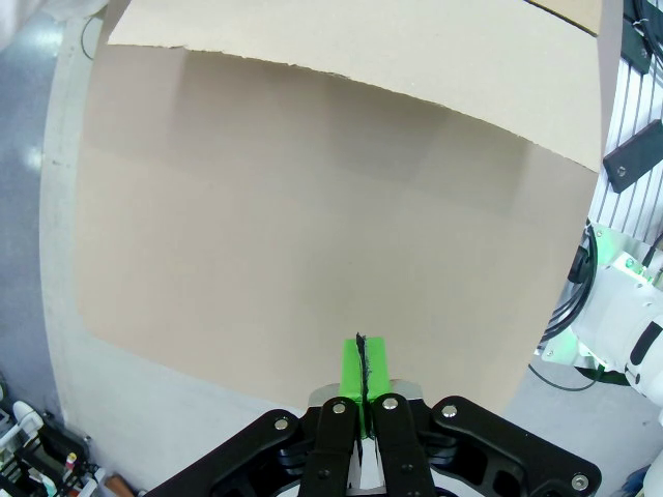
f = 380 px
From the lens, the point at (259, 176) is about 37.1 cm away.
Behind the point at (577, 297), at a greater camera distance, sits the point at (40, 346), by 118.1 cm.
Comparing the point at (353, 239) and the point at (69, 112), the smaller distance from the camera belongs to the point at (353, 239).
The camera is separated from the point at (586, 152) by 18.8 cm.
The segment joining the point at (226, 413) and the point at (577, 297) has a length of 151.2 cm.
